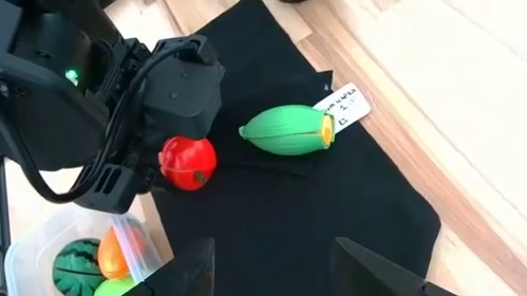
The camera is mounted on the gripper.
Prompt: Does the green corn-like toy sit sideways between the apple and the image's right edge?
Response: Yes.

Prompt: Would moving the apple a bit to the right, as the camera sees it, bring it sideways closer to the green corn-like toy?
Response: Yes.

